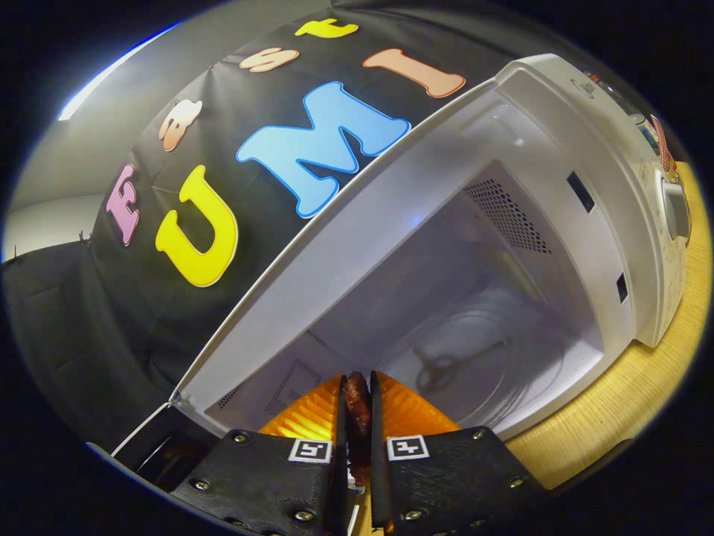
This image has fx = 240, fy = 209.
Checking the spot at (158, 304) against the spot at (283, 137), the farther from the camera turns out to be the spot at (158, 304).
Measured from the camera, the spot at (201, 156) is 51.6 centimeters away.
The distance between the camera and the spot at (254, 273) comes out to 52.2 centimeters.
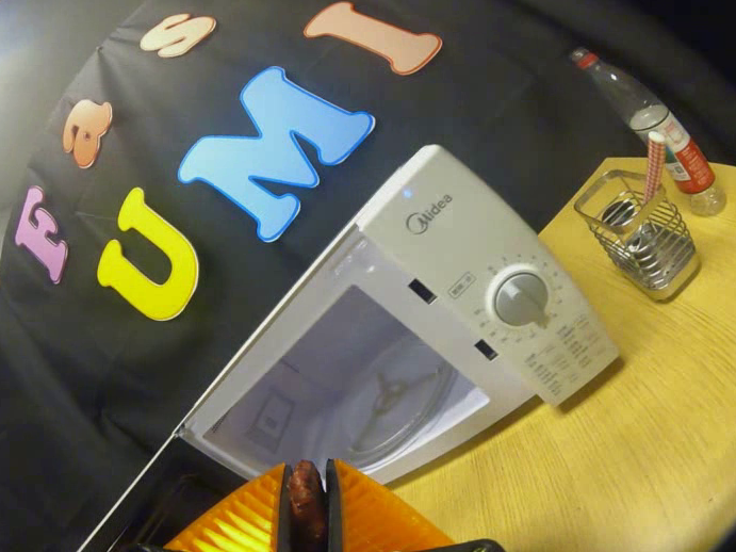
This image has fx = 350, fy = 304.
Checking the white microwave located at (470, 250) against the spot at (280, 128), the farther from the camera turns out to be the spot at (280, 128).
Measured from the camera, the spot at (560, 157) is 57.3 centimeters away.
The distance between the camera and the spot at (324, 90) comes out to 59.8 centimeters.
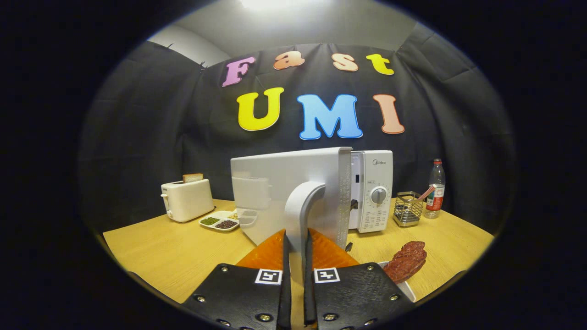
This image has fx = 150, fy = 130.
Checking the spot at (205, 76) against the door handle located at (300, 215), the farther from the camera turns out to be the spot at (205, 76).
Measured from the camera, the spot at (191, 208) is 44.7 centimeters away.
The distance between the camera and the spot at (383, 219) comes out to 30.9 centimeters.
